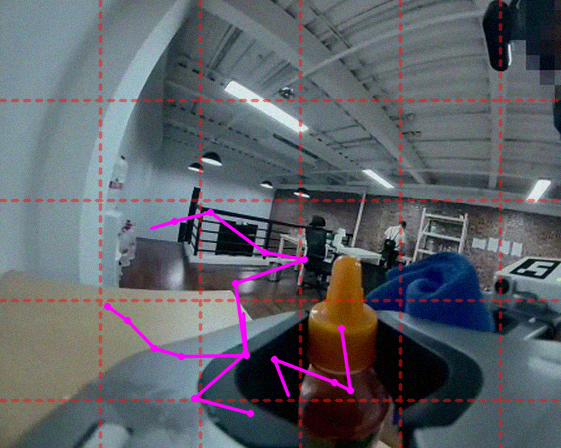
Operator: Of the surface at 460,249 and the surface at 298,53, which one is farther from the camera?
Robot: Looks like the surface at 460,249.
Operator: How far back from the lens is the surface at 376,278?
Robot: Roughly 1.01 m.
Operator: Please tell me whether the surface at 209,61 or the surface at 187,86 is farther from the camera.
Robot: The surface at 187,86, by depth.
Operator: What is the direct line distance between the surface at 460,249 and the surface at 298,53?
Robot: Approximately 4.18 m.
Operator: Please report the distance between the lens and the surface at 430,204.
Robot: Depth: 3.34 m.
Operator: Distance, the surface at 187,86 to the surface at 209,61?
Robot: It's about 0.62 m.
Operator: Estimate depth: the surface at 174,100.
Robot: Around 3.37 m.
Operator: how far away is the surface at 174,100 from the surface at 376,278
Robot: About 4.58 m.
